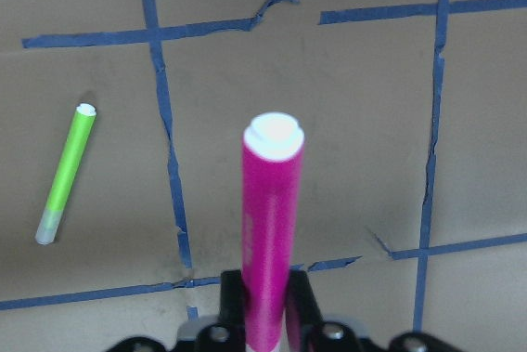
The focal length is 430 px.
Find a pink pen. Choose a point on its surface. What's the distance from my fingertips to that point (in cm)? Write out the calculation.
Where the fingertips would meet: at (264, 301), depth ≈ 16.0 cm
Pink pen: at (274, 136), depth ≈ 10.4 cm
Ahead = object depth − fingertip depth = 10.4 − 16.0 = -5.6 cm
Right of the fingertips ≈ -0.1 cm
Down from the fingertips ≈ -6.1 cm
Distance = √(ahead² + right² + down²) = √((-5.6)² + (-0.1)² + (-6.1)²) = 8.3 cm
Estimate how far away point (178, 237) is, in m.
0.403
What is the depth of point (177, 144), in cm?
37.3
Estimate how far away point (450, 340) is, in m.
0.478
